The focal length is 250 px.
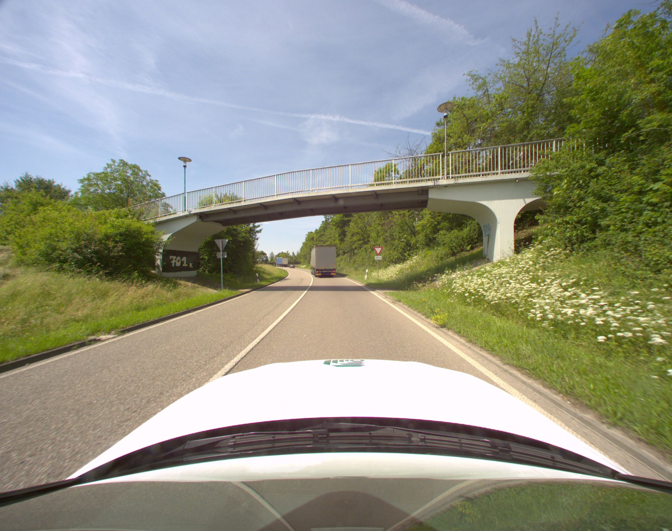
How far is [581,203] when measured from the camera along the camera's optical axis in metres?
7.13

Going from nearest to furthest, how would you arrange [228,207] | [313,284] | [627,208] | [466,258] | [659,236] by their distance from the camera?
1. [659,236]
2. [627,208]
3. [466,258]
4. [228,207]
5. [313,284]

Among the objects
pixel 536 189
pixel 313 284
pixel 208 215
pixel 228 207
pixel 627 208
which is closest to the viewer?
pixel 627 208

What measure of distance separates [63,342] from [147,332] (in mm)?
1507

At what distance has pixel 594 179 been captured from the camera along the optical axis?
6993mm

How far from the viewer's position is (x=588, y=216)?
6712 millimetres

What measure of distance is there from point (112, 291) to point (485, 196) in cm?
1614

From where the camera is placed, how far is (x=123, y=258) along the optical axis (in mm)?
12455

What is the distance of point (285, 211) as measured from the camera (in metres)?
15.1

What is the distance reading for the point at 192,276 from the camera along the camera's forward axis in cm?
1960

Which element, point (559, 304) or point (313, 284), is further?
point (313, 284)

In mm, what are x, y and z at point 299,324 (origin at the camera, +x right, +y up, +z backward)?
(-1084, -1572, -6663)

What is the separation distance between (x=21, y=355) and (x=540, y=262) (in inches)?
493

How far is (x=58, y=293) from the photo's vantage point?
26.2ft

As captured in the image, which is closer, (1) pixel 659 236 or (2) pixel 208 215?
(1) pixel 659 236

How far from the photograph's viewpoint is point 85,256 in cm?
1065

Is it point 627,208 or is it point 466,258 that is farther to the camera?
point 466,258

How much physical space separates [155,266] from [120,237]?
234 inches

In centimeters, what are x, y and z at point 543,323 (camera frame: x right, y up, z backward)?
(441, -128, -548)

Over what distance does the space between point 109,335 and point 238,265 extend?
21.1m

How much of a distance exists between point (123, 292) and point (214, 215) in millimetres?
7766

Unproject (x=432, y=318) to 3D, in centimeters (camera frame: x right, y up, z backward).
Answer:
(220, -128, -605)

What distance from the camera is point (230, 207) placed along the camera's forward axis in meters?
15.3
